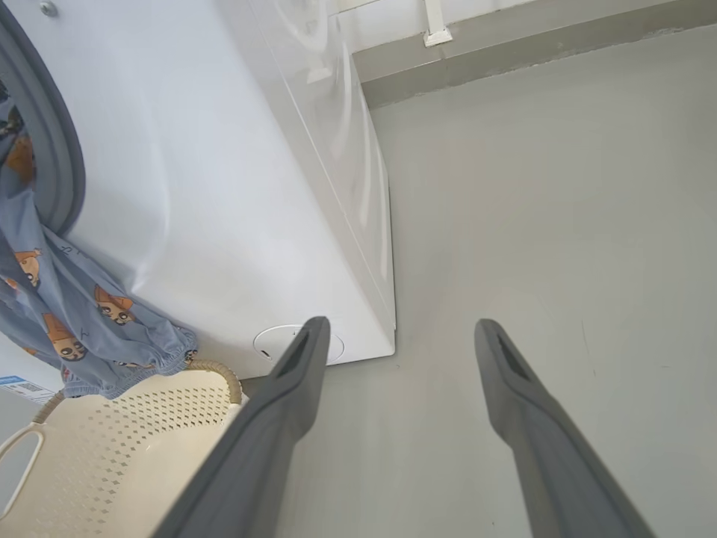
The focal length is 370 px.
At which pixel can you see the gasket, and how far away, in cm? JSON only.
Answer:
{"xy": [55, 150], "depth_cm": 27.5}

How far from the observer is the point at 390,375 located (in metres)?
0.464

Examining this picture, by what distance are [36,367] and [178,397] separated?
19.9cm

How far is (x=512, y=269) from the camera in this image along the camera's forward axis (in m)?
0.496

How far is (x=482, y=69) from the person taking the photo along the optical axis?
809 mm

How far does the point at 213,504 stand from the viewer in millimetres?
53

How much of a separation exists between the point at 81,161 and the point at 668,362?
57.7 cm

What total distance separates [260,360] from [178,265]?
191 millimetres

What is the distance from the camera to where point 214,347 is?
457 millimetres

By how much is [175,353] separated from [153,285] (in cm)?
8.7

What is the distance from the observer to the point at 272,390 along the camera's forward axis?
0.243 feet

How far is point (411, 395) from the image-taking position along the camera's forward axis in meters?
0.439

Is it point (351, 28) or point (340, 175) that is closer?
point (340, 175)

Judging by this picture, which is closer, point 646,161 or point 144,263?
point 144,263

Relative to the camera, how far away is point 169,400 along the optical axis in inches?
19.07

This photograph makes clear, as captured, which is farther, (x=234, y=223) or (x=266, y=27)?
(x=234, y=223)

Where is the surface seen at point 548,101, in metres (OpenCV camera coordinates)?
(0.384, -0.338, 0.697)

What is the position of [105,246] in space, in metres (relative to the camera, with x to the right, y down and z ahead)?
(-0.231, -0.020, 0.350)
